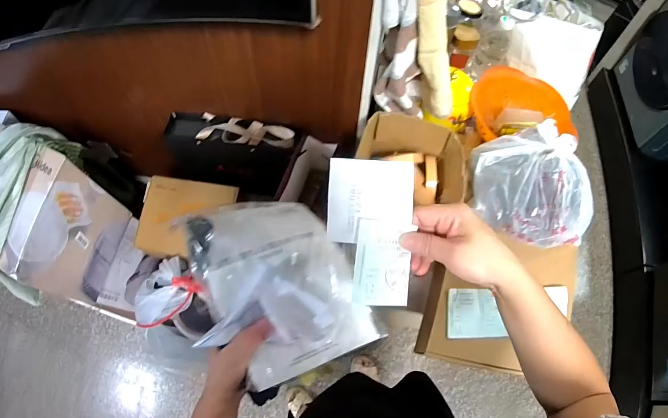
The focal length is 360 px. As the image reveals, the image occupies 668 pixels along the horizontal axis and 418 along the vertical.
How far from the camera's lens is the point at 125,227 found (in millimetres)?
776

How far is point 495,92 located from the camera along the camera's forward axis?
2.366 feet

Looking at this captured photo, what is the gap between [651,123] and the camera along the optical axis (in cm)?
117.2

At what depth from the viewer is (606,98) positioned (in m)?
1.49

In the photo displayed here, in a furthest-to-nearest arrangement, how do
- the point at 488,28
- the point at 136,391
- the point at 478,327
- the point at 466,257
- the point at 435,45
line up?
the point at 136,391 > the point at 488,28 > the point at 478,327 > the point at 435,45 > the point at 466,257

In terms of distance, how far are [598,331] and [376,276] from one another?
1510mm

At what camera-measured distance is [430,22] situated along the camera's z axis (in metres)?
0.38

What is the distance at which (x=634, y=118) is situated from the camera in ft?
4.19

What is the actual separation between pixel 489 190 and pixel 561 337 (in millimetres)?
276

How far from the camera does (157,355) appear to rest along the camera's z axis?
25.92 inches

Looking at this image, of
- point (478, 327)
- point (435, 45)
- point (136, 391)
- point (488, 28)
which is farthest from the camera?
point (136, 391)

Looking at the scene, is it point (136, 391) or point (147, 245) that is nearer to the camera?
point (147, 245)

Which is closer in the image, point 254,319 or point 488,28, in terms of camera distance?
point 254,319

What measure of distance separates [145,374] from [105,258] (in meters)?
0.77

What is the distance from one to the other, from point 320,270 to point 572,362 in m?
0.28

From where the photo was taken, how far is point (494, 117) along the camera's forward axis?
0.75 meters

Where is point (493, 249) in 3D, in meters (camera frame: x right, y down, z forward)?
(0.139, 0.036, 0.294)

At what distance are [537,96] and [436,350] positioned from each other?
0.57m

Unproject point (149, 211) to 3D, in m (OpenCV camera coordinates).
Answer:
(-0.409, 0.004, 0.727)

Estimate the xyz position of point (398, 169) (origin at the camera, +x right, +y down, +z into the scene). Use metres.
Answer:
(0.059, -0.037, 0.330)

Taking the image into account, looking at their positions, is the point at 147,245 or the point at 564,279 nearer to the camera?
the point at 564,279

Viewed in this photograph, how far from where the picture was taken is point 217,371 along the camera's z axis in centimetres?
34.1

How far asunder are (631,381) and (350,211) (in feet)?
4.77
